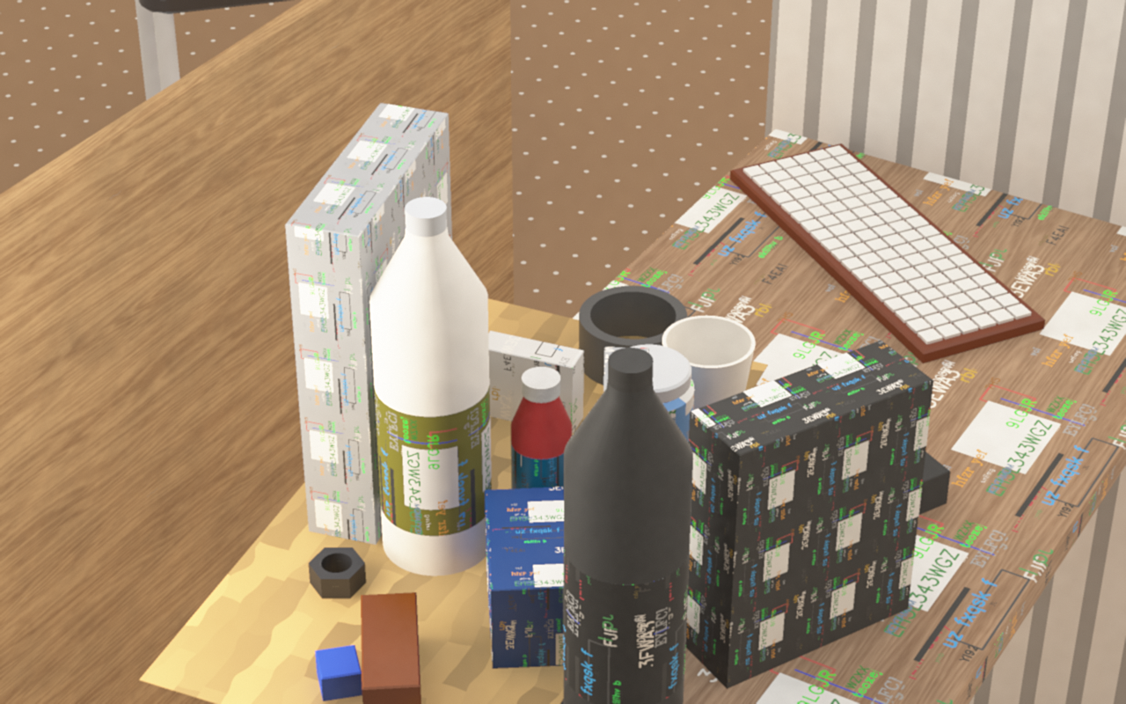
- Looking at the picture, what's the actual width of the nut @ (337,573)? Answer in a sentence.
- It's about 0.04 metres across.
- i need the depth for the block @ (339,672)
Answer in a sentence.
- It's 1.72 metres away.
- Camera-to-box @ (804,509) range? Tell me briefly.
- 1.68 metres, roughly.
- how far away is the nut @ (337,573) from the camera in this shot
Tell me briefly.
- Roughly 1.81 metres from the viewpoint.
